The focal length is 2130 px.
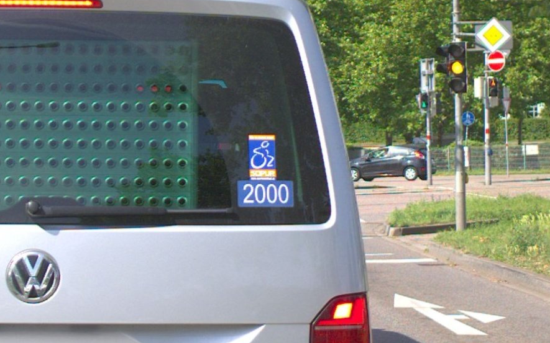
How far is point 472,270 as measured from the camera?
26.6m

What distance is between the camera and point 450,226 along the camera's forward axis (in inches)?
1417

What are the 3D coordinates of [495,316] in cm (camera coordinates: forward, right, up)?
(1955, 200, -132)

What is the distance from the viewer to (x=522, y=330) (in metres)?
18.1

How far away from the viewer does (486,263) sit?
27613mm

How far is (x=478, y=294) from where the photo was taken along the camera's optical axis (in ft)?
73.0

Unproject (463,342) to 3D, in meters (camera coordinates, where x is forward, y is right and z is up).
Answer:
(16.75, 1.47, -1.33)

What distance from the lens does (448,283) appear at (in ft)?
79.6

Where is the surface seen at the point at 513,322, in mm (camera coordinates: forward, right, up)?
(18859, 2089, -1326)

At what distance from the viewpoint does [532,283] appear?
24.2m

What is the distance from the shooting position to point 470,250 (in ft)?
95.2

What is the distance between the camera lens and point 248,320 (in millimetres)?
5409

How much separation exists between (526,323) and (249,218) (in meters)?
13.9
